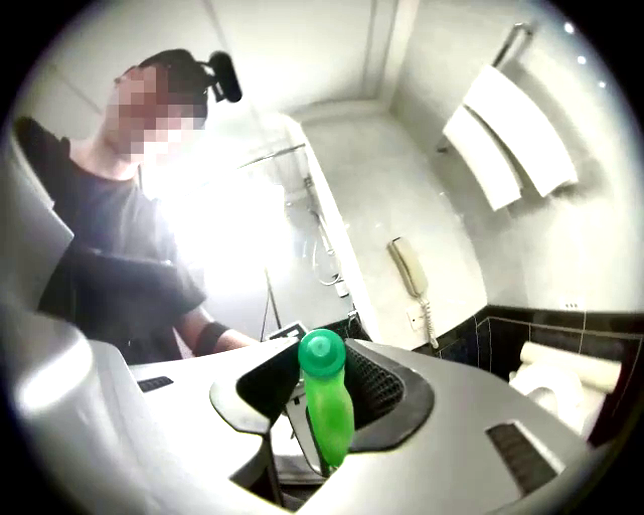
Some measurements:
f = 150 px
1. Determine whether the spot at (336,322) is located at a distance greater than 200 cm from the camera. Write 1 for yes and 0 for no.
0
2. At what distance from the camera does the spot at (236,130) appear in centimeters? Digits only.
63
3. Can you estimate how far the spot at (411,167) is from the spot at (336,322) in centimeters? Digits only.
117
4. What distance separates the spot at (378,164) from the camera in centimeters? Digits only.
62
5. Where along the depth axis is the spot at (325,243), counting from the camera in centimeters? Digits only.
112
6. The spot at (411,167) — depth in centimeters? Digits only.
61
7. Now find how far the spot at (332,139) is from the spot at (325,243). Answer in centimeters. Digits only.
68
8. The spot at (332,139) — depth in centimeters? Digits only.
64
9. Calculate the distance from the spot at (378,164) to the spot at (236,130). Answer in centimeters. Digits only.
80
